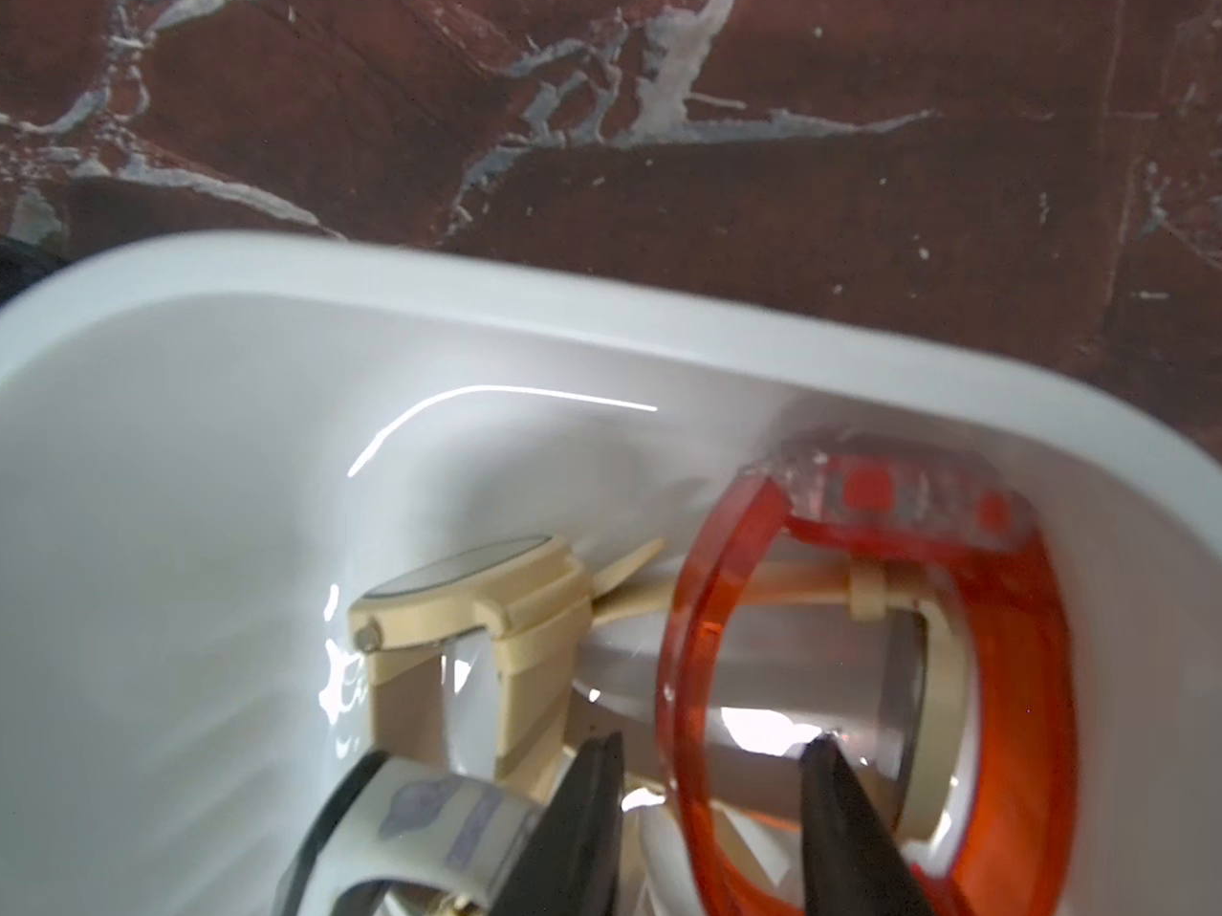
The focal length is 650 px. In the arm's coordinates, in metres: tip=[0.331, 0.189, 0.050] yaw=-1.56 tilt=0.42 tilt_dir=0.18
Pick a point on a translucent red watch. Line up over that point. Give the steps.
Translucent red watch: pixel (883, 499)
Spot straight below the gripper: (707, 773)
Gap right in the picture: about 0.024 m
Gap up in the picture: about 0.039 m
Picture right, in the arm's axes = (cos(yaw), sin(yaw)) = (cos(-1.56), sin(-1.56)) = (0.011, -1.000)
Picture up, in the arm's axes = (-sin(yaw), cos(yaw)) = (1.000, 0.011)
Move = gap right * picture right + gap up * picture up = 0.024 * (0.011, -1.000) + 0.039 * (1.000, 0.011) = (0.039, -0.024) m
Goal = tip + move = (0.331, 0.189) + (0.039, -0.024) = (0.370, 0.165) m
Distance to move = sqrt(0.039^2 + (-0.024)^2) = 0.046 m
Lined up to begin with (within 0.02 m)? 0.046 >= 0.02, so no
